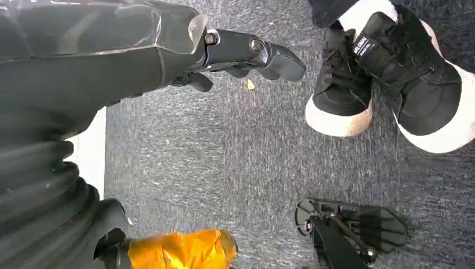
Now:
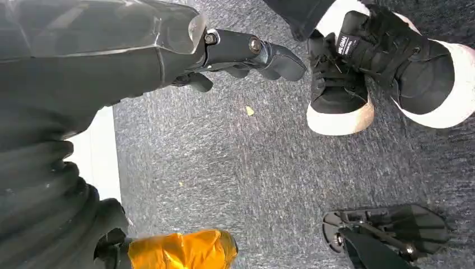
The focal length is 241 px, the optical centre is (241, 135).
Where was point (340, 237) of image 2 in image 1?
[309, 224]
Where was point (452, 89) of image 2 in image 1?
[452, 119]
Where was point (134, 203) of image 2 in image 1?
[117, 149]
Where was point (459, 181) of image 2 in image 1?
[430, 196]
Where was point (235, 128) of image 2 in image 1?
[232, 99]
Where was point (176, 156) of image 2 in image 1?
[168, 113]
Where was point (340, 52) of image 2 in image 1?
[355, 52]
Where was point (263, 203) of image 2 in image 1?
[245, 177]
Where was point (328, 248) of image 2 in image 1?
[296, 230]
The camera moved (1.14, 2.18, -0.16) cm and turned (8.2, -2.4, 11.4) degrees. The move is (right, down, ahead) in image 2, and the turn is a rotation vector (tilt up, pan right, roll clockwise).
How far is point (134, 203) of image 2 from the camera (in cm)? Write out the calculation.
Match in image 1: (117, 149)
Lens distortion: small
With the camera's turn undone = (117, 149) rotated by (-8.2, 2.4, -11.4) degrees = (135, 207)
Shift in y = 207 - 203 = 4 px, too small to triangulate
Depth ~ 126.8 cm
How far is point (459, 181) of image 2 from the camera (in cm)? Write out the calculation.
Match in image 1: (430, 196)
Lens distortion: small
With the camera's turn undone = (430, 196) rotated by (-8.2, 2.4, -11.4) degrees = (467, 194)
Shift in y = 194 - 181 = 13 px
Pixels from centre = 194 - 135 = 59 px
Depth = (focal length * move down - pixels from centre * move ahead) / shift = (241 * 2.18 - 59 * (-0.16)) / 13 = (525.38 - (-9.44)) / 13 = 534.82 / 13 = 41.1 cm
